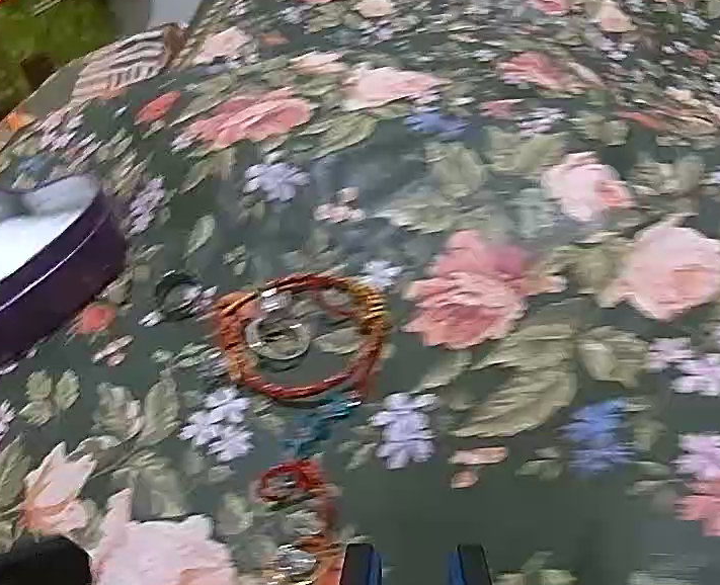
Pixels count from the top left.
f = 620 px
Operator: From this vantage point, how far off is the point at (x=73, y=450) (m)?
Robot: about 0.192 m
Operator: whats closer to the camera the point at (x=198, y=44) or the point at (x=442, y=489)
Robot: the point at (x=442, y=489)
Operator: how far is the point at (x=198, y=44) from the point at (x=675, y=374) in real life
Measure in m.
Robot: about 0.604 m
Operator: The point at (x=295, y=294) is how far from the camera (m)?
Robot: about 0.236 m
